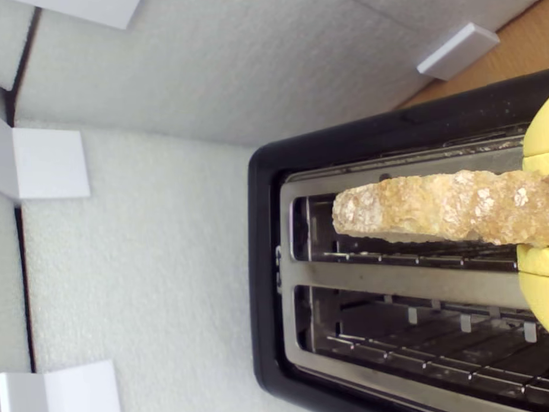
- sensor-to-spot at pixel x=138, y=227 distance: 0.434 m
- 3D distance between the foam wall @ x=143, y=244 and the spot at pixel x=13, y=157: 0.133 m
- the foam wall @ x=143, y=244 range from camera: 0.429 m
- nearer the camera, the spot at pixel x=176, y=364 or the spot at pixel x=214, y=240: the spot at pixel x=176, y=364
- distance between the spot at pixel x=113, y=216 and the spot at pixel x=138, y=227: 0.025 m
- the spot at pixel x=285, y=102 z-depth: 0.485 m
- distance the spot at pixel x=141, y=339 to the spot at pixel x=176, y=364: 0.040 m
